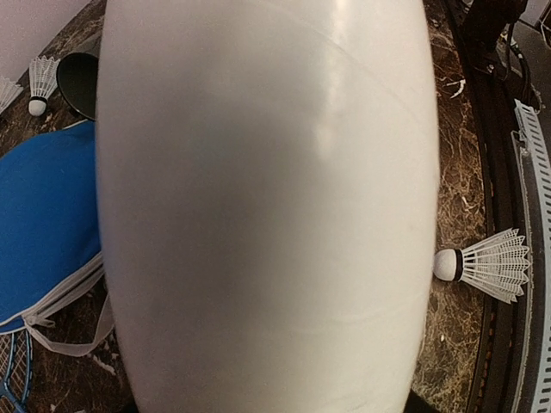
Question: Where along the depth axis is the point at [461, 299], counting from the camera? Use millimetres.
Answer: 210 mm

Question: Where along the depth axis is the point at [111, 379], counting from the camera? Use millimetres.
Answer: 195 mm

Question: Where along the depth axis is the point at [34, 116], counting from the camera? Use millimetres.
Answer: 313 mm

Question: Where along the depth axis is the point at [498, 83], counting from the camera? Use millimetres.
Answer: 309 mm

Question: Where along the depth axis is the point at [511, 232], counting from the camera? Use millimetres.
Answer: 187 mm

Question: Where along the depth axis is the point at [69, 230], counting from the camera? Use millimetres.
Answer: 211 mm

